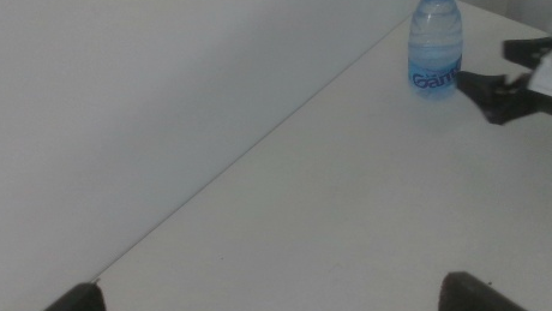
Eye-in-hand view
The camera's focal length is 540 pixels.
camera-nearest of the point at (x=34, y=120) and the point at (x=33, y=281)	The point at (x=34, y=120)
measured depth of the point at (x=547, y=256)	563 mm
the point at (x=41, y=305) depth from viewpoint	632 mm
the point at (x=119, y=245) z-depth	675 mm
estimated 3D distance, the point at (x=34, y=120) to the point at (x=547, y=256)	526 mm
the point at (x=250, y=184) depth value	731 mm
